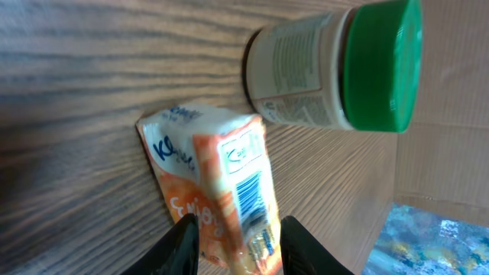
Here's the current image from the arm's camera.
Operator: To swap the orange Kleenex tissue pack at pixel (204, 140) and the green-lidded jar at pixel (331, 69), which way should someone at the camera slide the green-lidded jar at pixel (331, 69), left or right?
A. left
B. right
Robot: A. left
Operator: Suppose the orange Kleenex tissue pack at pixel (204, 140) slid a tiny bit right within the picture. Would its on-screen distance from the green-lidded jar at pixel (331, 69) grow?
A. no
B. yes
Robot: A. no
